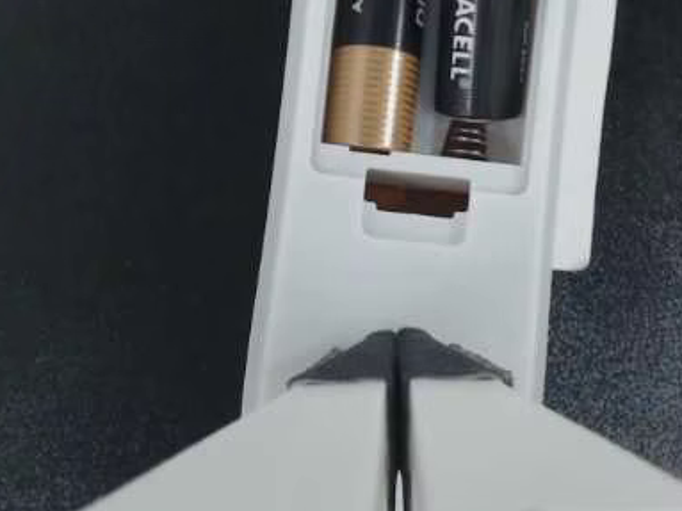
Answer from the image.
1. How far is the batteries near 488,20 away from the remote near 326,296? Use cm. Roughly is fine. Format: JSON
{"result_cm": 5}
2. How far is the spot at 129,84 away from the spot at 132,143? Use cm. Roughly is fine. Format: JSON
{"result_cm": 1}
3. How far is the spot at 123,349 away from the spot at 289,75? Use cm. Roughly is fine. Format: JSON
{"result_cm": 6}
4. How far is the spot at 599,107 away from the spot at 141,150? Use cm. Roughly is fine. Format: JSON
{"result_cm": 8}
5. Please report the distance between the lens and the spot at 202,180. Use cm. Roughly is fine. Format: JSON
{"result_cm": 20}
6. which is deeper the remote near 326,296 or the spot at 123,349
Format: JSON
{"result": "spot at 123,349"}
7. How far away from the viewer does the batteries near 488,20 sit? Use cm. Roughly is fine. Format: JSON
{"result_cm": 17}
